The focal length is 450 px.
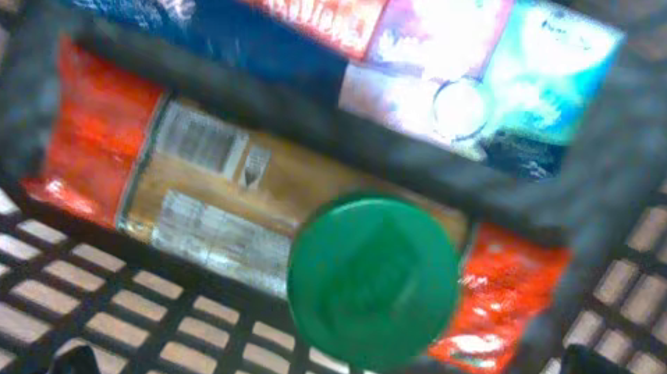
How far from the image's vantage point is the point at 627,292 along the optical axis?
24.2 centimetres

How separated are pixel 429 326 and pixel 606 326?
0.143 m

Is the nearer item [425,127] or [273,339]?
[425,127]

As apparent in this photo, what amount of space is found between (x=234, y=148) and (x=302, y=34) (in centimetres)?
7.1

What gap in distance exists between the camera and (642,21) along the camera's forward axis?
0.215 metres

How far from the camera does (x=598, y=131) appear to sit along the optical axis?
0.260 meters

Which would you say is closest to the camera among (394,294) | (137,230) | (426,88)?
(394,294)

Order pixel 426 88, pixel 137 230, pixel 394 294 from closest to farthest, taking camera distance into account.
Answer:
pixel 394 294
pixel 426 88
pixel 137 230

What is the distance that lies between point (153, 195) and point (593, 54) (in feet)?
0.730

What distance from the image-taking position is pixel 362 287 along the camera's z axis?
16.2 cm

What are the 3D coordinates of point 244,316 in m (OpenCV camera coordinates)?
(-0.052, 0.075, 0.259)

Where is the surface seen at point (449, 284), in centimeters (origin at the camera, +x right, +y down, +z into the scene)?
(4.2, 3.5, 16.2)

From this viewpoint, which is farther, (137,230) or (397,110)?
(137,230)

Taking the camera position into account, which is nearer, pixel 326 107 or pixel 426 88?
pixel 426 88

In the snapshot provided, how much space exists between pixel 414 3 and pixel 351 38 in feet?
0.100

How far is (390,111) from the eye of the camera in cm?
20.6

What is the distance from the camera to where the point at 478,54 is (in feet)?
0.656

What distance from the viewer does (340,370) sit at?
253 mm

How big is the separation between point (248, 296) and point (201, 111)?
0.108 m

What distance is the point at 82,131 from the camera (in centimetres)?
23.4

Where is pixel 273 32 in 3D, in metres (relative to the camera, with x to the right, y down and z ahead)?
(-0.026, -0.068, 0.200)

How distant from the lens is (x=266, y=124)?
251 mm

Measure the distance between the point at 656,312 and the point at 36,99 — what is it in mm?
349
